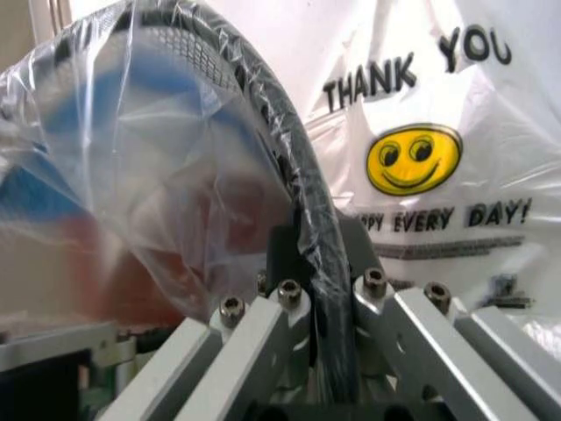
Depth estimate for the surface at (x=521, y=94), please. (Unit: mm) ~295mm
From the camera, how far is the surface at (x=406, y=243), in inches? ~13.8in
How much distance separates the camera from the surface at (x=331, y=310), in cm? ~9.3cm
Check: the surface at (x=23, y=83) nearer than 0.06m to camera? no
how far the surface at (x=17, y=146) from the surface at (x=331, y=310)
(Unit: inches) ~7.4in
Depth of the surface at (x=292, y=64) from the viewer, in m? ~0.455m
